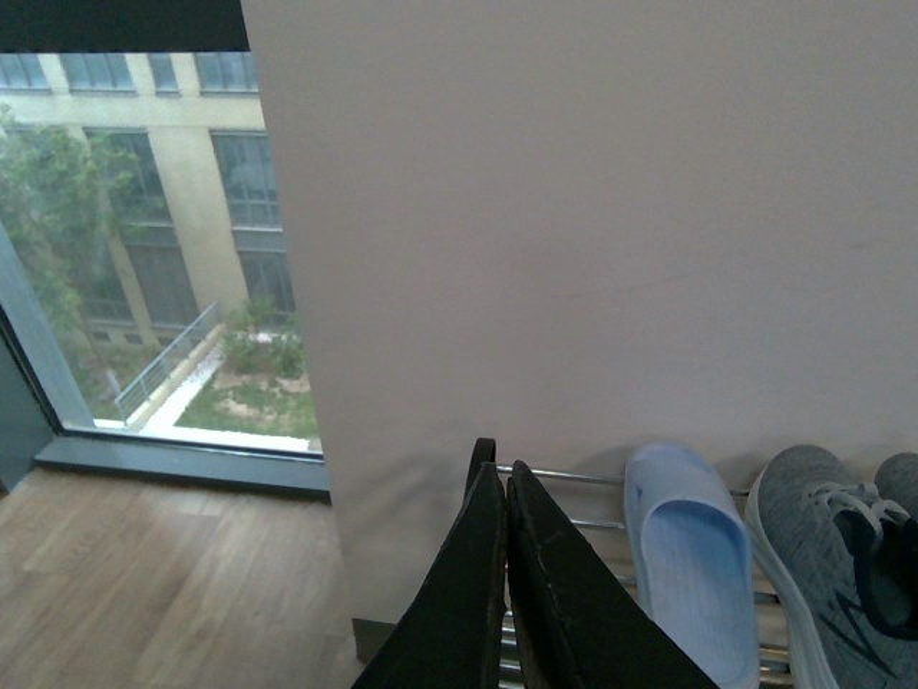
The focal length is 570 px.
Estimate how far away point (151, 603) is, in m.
1.162
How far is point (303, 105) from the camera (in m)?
0.466
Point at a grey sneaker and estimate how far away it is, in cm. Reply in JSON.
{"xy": [826, 538], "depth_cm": 42.4}
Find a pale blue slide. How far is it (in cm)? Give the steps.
Location: (686, 530)
Opposite edges: (636, 577), (751, 557)
Apparent span = √((751 - 636)² + (577 - 557)²) = 117 px
Physical span ≈ 9.8 cm
Depth = focal length · physical span / apparent span = 570 · 9.8 / 117 = 47.7 cm
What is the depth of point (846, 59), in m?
0.400
